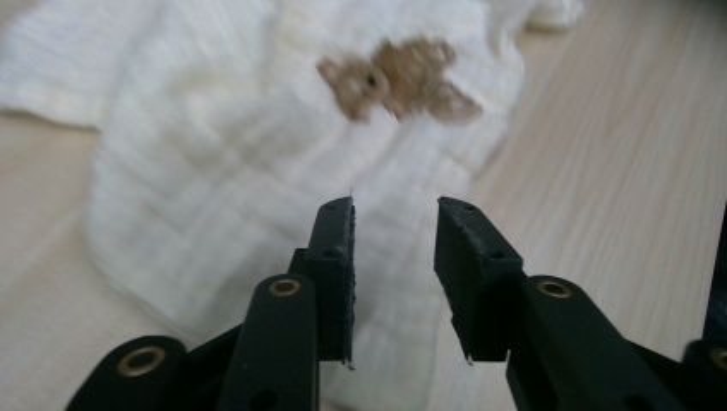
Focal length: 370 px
1. Could you figure out which of the surface at (225, 307) and the surface at (508, 148) is farther away?
(1) the surface at (225, 307)
(2) the surface at (508, 148)
2
2. delta depth the surface at (436, 100) vs the surface at (138, 105)?
(1) 27 millimeters
(2) 44 millimeters
1
3. What is the direct line distance between the surface at (138, 105) and the surface at (436, 100)?
(1) 218 millimeters
(2) 78 millimeters
(3) 130 millimeters
3
4. Can you tell how far the surface at (14, 240) is from the camera?
(1) 46 millimeters
(2) 76 millimeters
(3) 205 millimeters
(4) 125 millimeters
4
